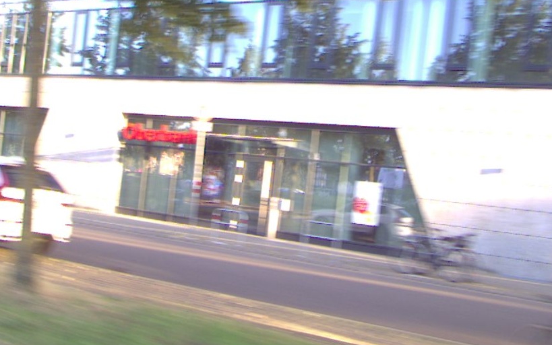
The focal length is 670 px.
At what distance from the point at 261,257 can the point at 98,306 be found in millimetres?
8506

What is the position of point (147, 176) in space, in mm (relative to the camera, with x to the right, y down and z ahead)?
(-4541, 158, 23146)

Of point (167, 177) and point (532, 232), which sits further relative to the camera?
point (167, 177)

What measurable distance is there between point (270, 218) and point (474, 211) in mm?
6043

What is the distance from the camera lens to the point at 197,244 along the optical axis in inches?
649

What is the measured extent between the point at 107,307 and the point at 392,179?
13037 mm

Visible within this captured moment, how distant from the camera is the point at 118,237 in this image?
16255 mm

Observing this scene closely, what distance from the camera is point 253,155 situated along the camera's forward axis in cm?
2111

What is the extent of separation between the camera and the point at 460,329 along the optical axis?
9365 millimetres

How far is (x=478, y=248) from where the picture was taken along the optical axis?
693 inches

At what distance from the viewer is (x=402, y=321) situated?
9.60 m

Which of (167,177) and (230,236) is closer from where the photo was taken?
(230,236)

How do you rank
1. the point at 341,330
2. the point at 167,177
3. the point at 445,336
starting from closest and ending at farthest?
the point at 341,330 < the point at 445,336 < the point at 167,177

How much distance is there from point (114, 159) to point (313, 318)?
16267 mm

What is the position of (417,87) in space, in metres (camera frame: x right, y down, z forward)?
(3.87, -2.23, 18.69)

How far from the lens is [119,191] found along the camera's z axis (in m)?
24.0

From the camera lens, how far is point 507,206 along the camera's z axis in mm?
17351

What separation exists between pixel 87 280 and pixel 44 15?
4058 mm

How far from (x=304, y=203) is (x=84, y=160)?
823 cm

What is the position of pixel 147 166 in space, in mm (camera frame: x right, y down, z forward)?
(-4483, -205, 23072)

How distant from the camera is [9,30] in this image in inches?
1084

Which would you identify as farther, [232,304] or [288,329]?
[232,304]

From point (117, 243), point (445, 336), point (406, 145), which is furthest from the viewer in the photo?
point (406, 145)
